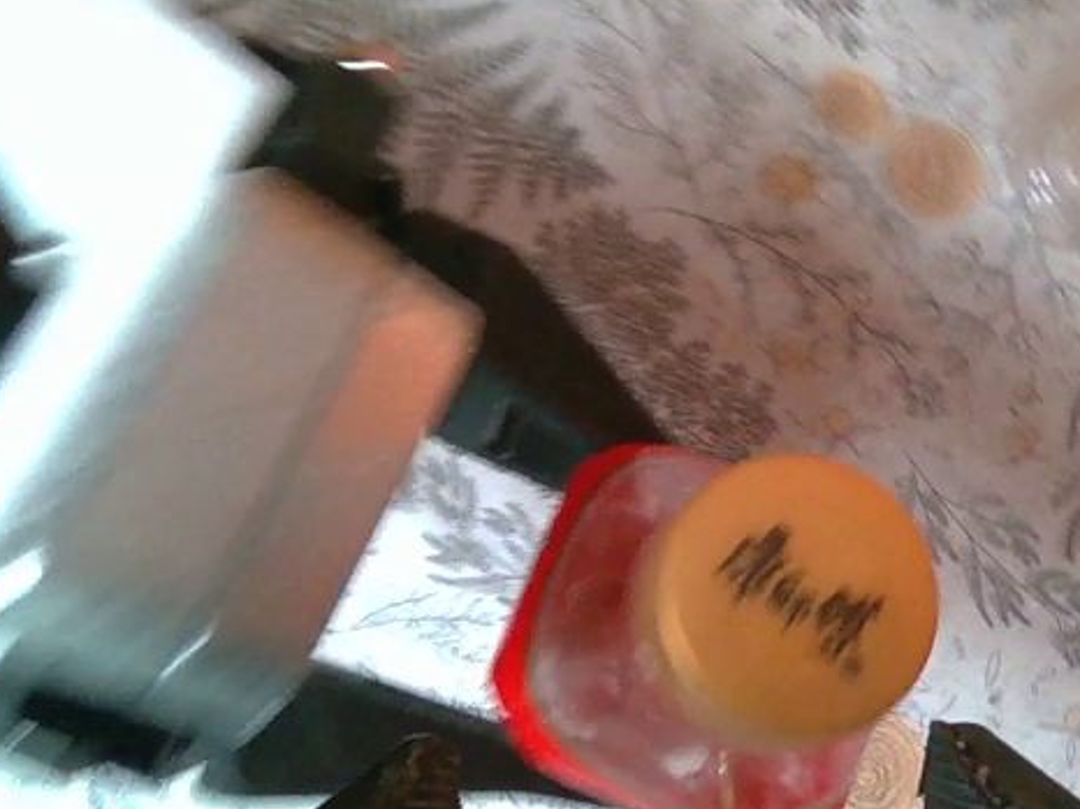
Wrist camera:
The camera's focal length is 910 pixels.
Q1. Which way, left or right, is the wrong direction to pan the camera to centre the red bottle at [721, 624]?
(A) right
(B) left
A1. (B) left

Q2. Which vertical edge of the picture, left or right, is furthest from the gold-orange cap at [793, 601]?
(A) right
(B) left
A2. (B) left

